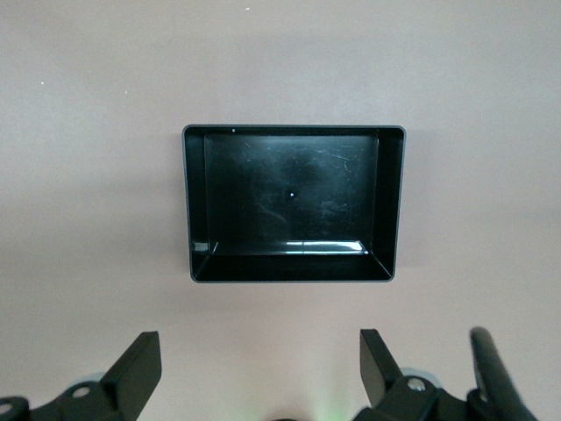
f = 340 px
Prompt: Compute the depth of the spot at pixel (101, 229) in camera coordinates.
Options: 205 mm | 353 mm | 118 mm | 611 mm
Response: 611 mm

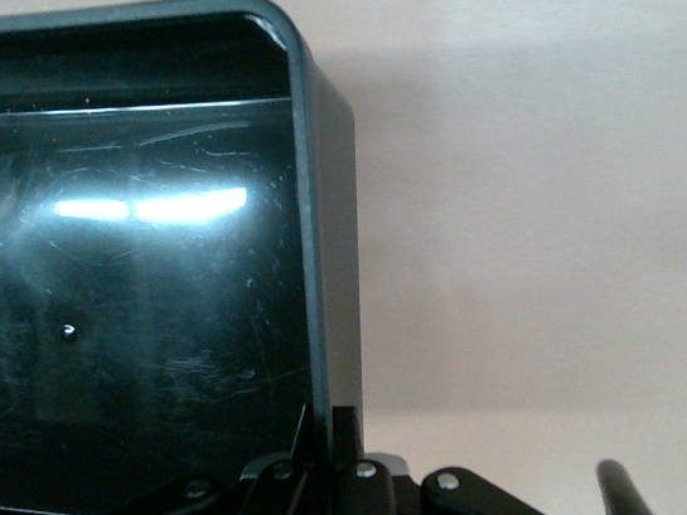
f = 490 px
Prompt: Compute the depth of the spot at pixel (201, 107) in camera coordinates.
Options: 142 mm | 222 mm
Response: 222 mm

